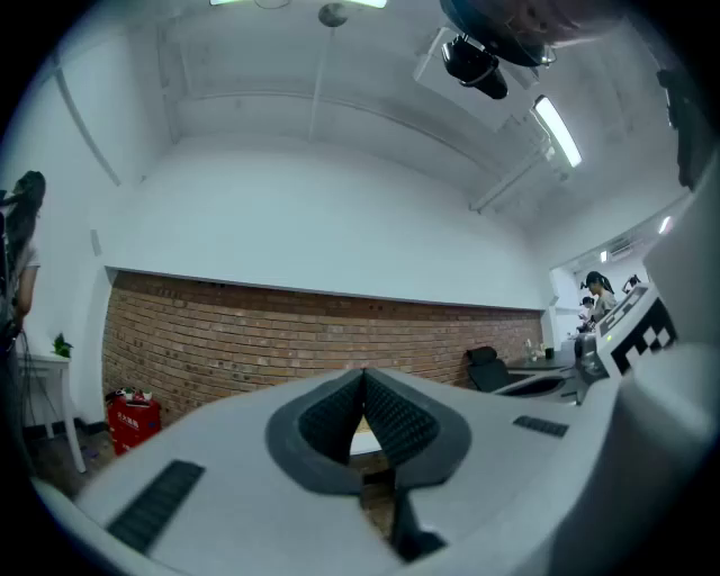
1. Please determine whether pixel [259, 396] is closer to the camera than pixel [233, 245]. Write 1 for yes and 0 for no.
1
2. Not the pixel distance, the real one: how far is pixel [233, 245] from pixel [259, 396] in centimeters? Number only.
120.6
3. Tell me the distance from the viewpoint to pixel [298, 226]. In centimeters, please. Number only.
110.5
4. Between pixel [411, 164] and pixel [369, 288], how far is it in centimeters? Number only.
162.2
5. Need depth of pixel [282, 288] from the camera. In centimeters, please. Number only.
99.2
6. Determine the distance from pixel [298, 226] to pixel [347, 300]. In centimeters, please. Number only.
62.6
